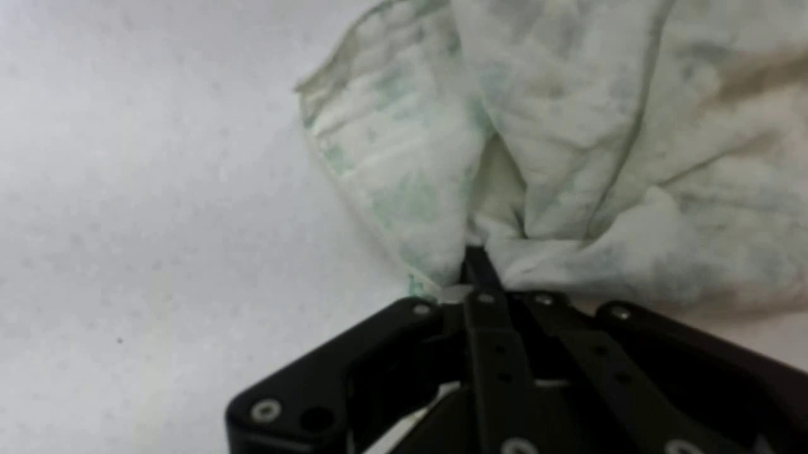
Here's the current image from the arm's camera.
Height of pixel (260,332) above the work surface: 0.00 metres.
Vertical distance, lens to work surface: 0.15 metres.
